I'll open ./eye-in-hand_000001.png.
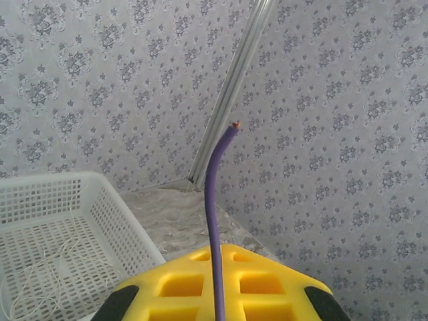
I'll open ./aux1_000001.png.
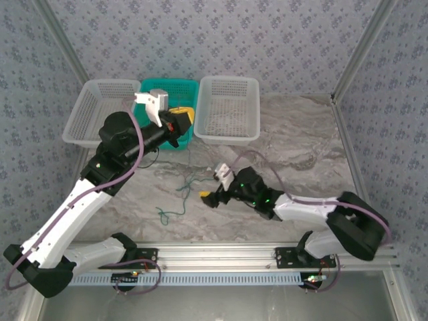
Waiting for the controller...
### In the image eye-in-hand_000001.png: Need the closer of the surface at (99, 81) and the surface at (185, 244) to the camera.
the surface at (99, 81)

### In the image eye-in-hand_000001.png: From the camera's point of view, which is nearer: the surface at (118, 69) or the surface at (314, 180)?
the surface at (118, 69)

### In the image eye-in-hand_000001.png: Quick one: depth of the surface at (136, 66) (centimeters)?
60.6 cm

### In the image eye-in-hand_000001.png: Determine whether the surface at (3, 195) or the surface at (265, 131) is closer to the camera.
the surface at (3, 195)

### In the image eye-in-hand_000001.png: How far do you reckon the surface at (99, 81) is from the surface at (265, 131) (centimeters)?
49.5 cm

